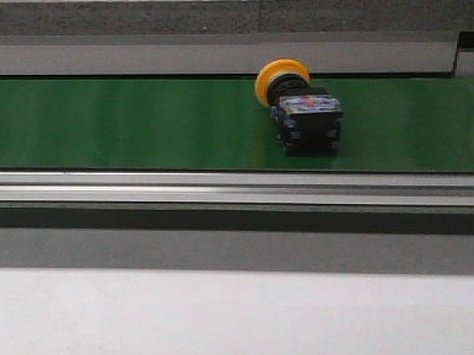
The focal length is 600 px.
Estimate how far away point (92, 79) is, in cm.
48.8
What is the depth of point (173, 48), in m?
0.687
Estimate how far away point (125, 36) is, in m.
0.680
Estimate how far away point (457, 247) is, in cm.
39.0
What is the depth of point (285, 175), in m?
0.353
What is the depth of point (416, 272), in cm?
37.0
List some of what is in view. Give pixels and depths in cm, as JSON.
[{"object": "grey conveyor rear rail", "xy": [468, 53], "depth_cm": 67.2}]
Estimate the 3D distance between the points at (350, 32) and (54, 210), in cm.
40.1
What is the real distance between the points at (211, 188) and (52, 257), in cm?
11.5
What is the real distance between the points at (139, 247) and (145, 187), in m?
0.056
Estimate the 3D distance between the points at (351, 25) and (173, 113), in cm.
31.0
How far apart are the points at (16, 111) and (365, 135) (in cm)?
24.2
